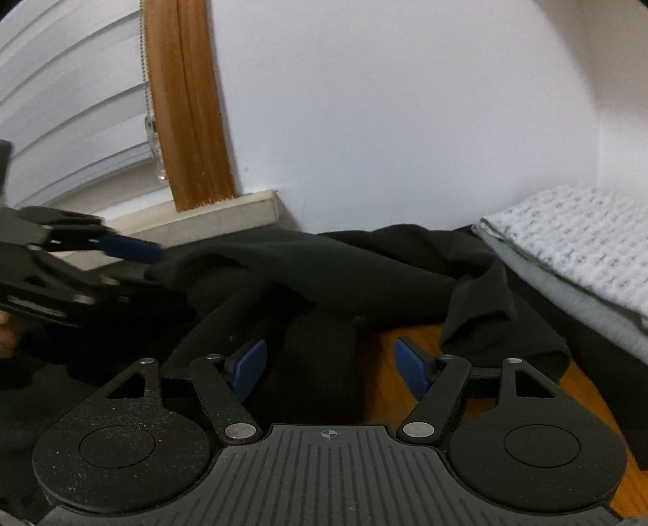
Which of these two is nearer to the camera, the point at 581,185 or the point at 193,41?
the point at 193,41

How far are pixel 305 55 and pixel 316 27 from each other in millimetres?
35

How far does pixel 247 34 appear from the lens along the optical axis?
0.225 meters

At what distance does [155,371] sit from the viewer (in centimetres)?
7.2

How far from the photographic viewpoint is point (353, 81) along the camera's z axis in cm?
26.4

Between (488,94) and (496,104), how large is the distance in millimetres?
16

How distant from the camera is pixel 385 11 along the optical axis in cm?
23.4

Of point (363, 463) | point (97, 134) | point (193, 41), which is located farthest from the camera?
point (97, 134)

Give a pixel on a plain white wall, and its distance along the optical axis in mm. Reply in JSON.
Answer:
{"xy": [405, 121], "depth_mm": 289}

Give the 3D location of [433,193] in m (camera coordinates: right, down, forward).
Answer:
(0.117, -0.082, 0.325)

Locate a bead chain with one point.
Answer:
(149, 105)

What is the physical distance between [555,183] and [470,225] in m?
0.151

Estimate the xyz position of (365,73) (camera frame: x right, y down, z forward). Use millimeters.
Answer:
(34, -195, 262)

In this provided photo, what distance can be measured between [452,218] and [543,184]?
0.485 ft

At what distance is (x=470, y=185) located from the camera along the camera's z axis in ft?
1.072

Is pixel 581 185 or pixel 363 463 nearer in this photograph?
pixel 363 463

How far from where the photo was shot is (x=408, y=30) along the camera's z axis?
247 millimetres

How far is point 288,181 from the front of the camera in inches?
11.67

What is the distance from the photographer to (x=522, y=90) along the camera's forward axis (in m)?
0.270
